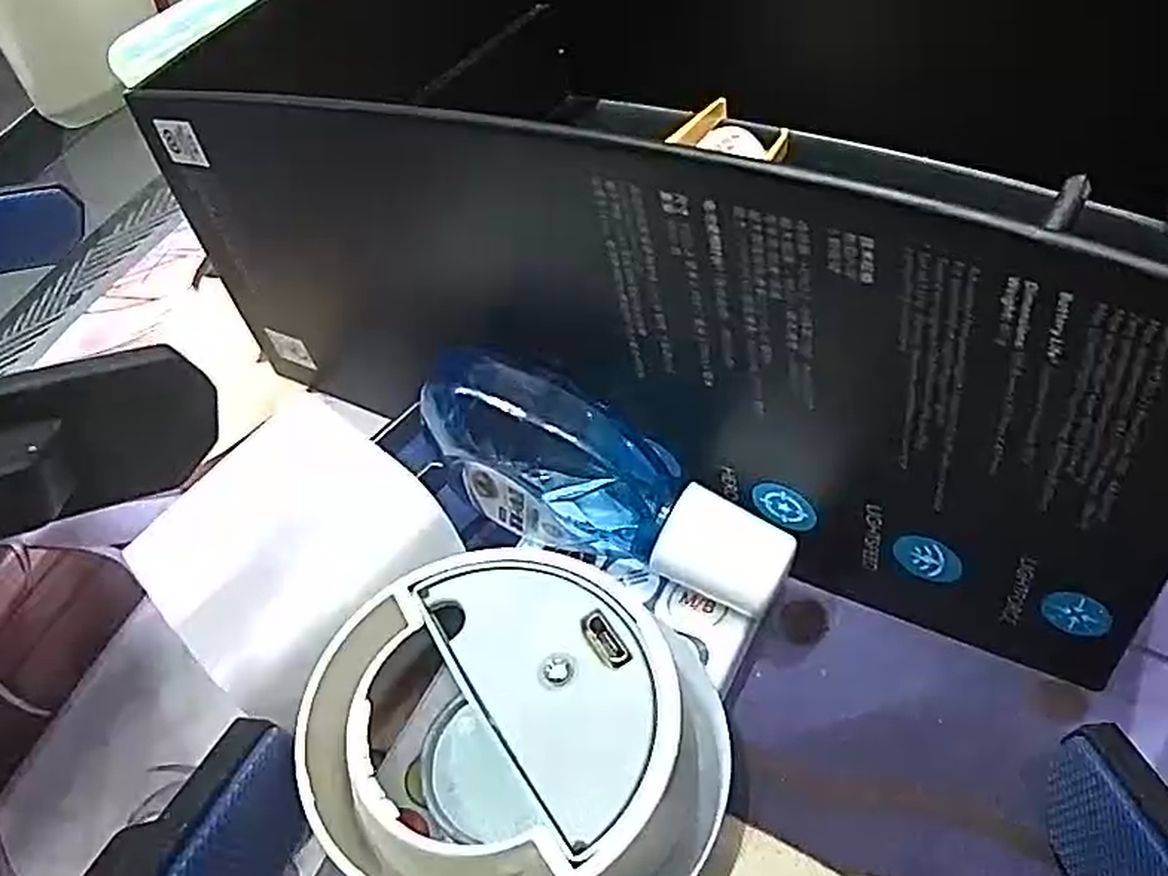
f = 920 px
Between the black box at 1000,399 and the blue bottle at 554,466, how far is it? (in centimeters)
Looks like 6.3 centimeters.
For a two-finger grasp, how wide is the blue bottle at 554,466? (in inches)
Around 0.9 inches, I'd say.
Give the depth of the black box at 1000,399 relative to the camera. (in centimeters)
Its depth is about 9.1 centimeters.
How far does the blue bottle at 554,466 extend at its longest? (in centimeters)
I'd say 4.0 centimeters.
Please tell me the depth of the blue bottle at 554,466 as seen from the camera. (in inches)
The blue bottle at 554,466 sits about 5.0 inches away.
